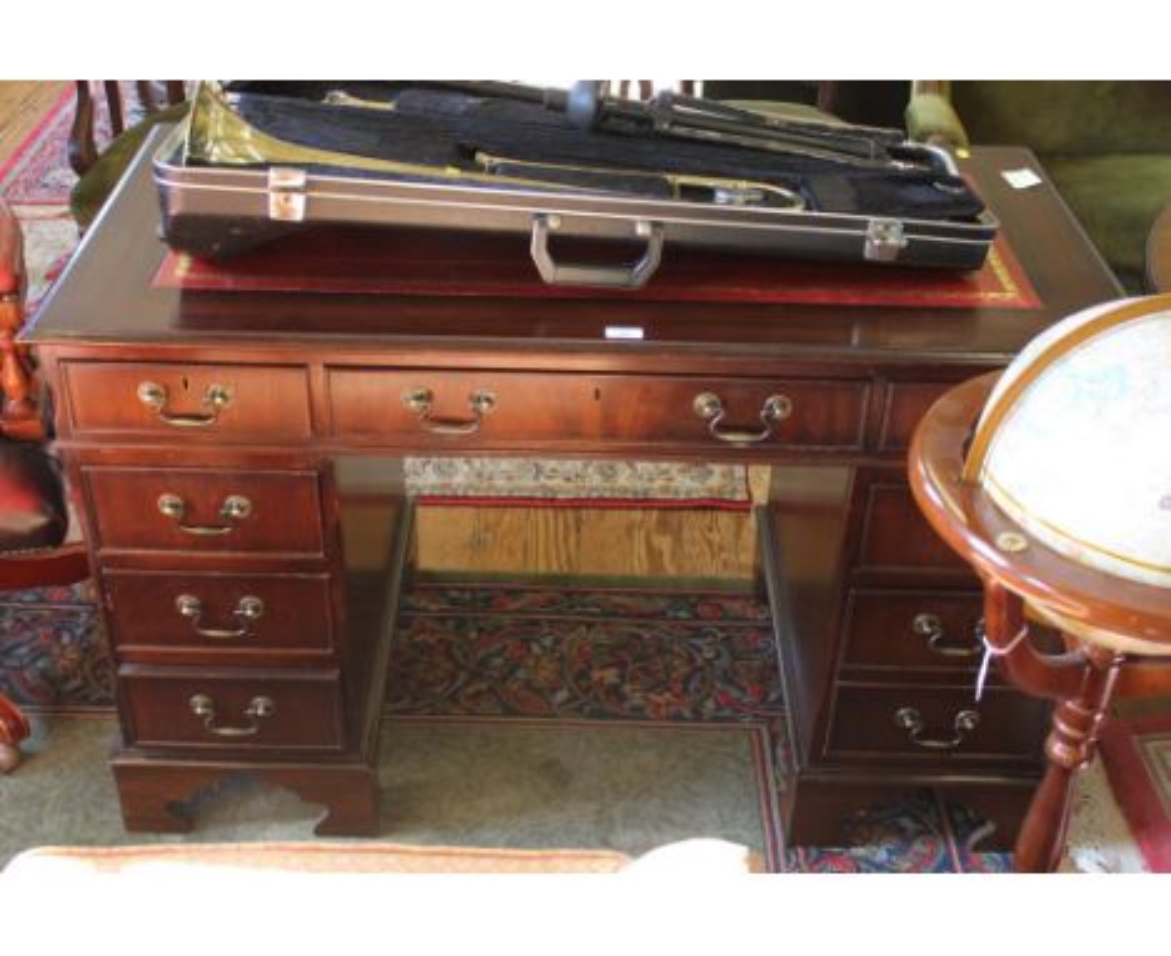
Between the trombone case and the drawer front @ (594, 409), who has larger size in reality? bigger is the trombone case
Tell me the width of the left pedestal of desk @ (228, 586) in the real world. I'd estimate 0.37 m.
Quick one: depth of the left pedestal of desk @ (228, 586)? Close to 2.40 m.
